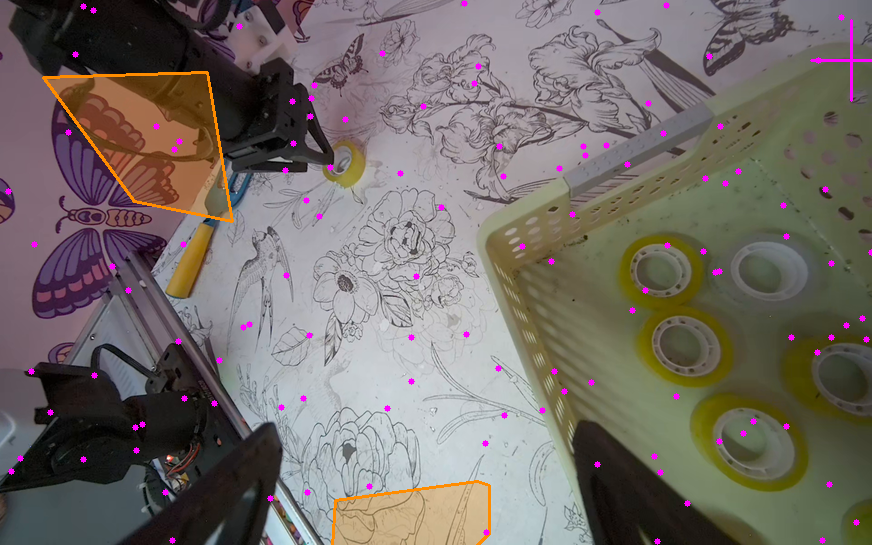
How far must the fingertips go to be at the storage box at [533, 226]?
6.2 inches
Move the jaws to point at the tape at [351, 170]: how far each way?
3.6 inches to the left / 1.0 inches up
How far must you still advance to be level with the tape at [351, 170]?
11.7 inches
